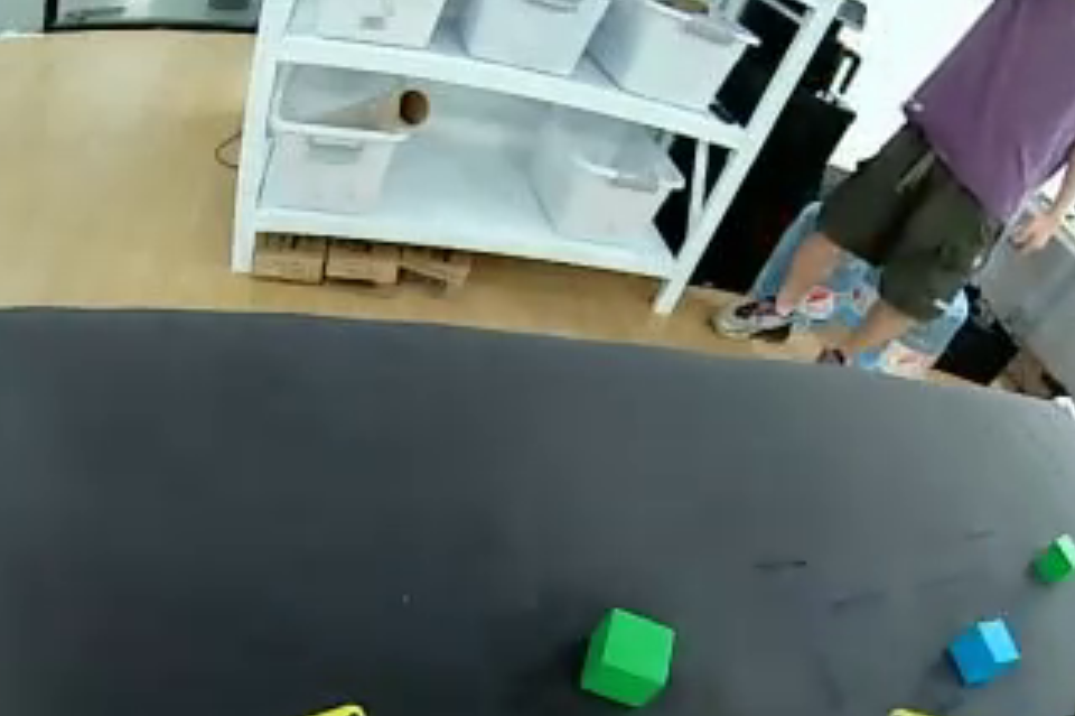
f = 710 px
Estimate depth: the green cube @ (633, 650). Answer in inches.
11.7 in
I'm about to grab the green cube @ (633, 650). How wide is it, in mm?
35 mm
